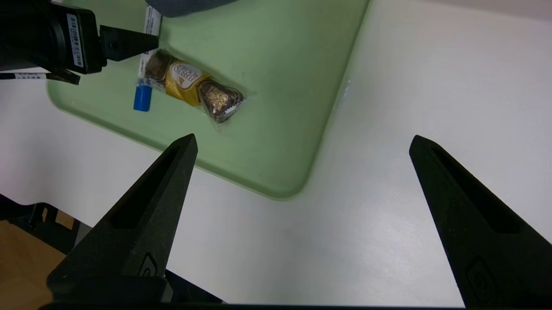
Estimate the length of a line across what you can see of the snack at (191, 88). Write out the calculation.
Physical size ≈ 3.8 cm
Opposite edges: (184, 101), (202, 70)
Size in the image = √((202 − 184)² + (101 − 70)²) = 36 px
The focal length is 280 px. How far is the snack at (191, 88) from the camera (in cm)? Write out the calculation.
Distance = focal length × physical size ÷ size in the image = 280 × 3.8 ÷ 36 = 29.6 cm
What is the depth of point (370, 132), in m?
0.27
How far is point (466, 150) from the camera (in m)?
0.25
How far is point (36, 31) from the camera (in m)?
0.22
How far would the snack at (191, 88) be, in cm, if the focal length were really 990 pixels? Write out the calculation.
Distance = focal length × physical size ÷ size in the image = 990 × 3.8 ÷ 36 = 104.5 cm
